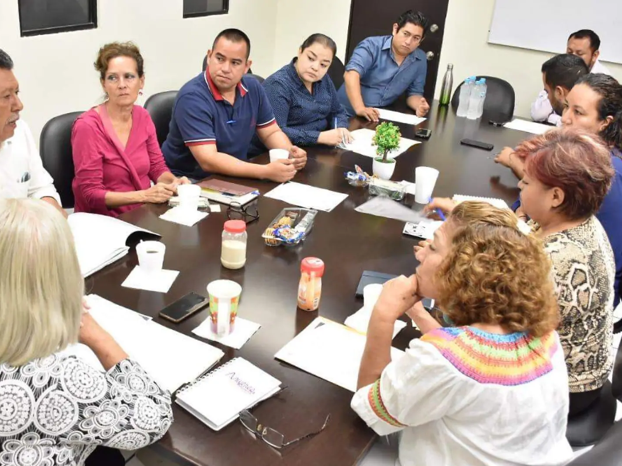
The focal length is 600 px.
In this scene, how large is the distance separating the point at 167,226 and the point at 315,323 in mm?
770

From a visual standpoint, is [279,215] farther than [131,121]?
No

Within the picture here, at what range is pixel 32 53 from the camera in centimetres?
345

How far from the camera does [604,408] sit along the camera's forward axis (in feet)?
6.01

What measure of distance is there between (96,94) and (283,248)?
2596mm

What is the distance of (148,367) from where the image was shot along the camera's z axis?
1.40 m

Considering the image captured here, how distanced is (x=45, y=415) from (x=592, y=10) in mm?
5207

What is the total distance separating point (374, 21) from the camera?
5.82 meters

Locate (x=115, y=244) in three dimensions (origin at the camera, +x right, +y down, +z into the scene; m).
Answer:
(-0.63, 0.04, 1.88)

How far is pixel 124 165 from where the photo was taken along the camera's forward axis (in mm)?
2597

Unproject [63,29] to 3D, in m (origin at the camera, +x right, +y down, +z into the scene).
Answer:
(-1.55, -1.28, 3.66)

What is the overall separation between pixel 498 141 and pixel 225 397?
2911 millimetres

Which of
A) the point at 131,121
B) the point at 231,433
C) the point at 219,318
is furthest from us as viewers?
the point at 131,121

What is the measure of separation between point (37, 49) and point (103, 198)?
1.61m

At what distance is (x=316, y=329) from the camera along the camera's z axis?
161cm

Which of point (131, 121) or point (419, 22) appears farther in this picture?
point (419, 22)

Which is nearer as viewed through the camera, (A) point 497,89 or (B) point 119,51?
(B) point 119,51

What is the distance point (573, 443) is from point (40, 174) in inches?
81.2

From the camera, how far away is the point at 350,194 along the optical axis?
2.62 metres

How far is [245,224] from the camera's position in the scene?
1.98 metres

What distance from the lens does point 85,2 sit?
387cm

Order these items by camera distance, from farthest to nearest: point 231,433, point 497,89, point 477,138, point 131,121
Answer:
1. point 497,89
2. point 477,138
3. point 131,121
4. point 231,433

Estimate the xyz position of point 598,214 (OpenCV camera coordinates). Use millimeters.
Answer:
(968, -64, 2100)
